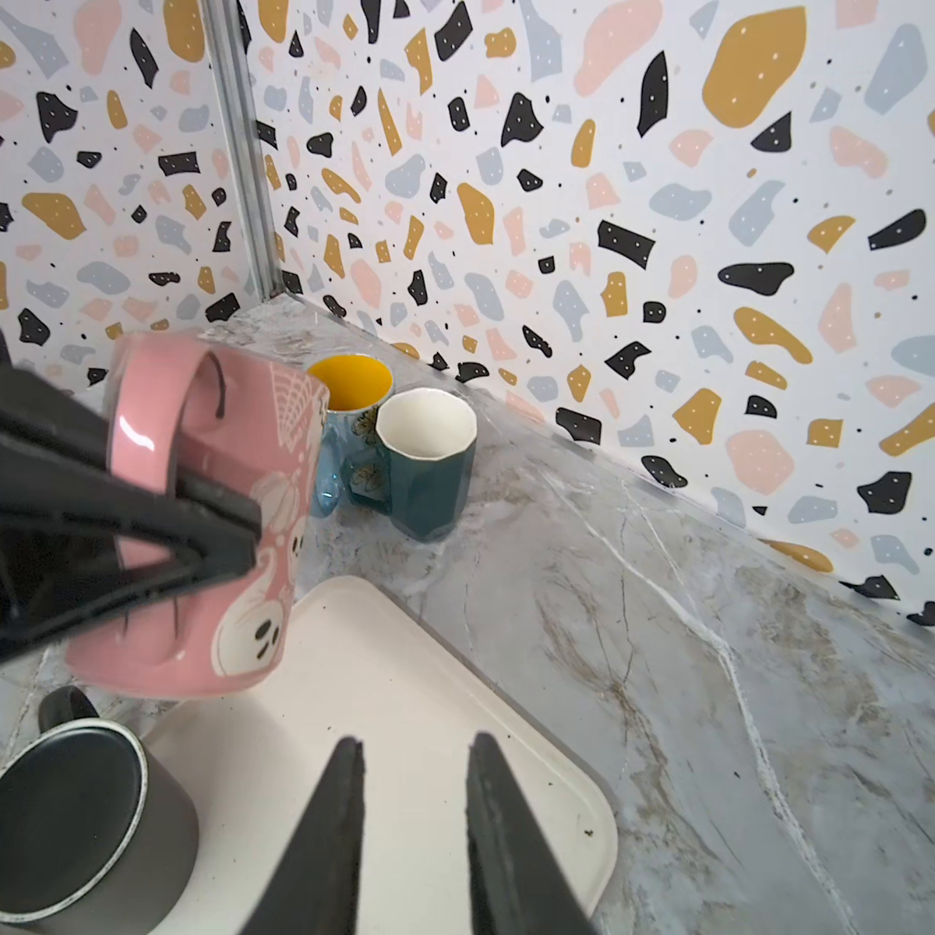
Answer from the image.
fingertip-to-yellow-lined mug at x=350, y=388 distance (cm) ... 43
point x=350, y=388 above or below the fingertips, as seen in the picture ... above
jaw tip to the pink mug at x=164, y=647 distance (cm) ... 11
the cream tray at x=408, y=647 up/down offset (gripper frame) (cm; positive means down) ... 22
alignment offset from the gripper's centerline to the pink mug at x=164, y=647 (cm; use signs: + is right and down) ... -8, 4
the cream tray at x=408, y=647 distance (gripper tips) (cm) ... 33
